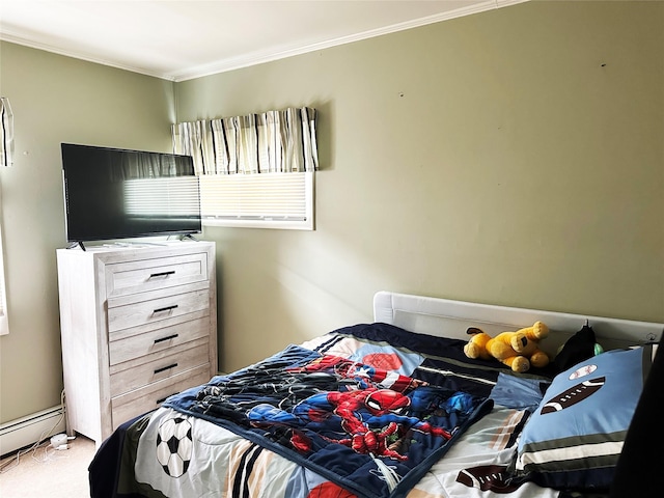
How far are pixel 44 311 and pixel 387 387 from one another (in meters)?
2.35

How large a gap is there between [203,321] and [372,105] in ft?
6.23

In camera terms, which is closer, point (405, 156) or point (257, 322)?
point (405, 156)

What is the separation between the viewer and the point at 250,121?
11.1 feet

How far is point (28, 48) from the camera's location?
2.94m

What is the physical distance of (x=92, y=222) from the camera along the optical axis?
298cm

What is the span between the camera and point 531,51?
7.82ft

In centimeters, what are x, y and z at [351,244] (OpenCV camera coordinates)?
(12, -3, 306)

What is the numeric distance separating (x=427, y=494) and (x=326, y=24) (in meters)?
2.44

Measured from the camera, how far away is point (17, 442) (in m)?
2.96

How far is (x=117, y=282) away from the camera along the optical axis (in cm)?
291

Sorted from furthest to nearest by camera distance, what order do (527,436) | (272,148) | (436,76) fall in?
(272,148), (436,76), (527,436)

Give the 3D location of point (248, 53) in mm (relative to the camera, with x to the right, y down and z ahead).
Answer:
(-568, -1331, 3281)

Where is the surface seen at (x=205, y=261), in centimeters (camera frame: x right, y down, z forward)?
(-90, 9, 345)

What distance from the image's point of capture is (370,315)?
119 inches

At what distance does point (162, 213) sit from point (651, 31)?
2974 millimetres

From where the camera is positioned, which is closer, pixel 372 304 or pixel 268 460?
pixel 268 460

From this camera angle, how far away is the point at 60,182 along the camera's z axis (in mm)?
3141

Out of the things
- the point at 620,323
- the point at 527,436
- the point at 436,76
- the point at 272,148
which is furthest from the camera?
the point at 272,148

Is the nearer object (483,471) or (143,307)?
(483,471)

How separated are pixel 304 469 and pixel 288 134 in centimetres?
227

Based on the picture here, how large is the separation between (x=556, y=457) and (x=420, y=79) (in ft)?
6.85

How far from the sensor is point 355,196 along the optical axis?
3.01m
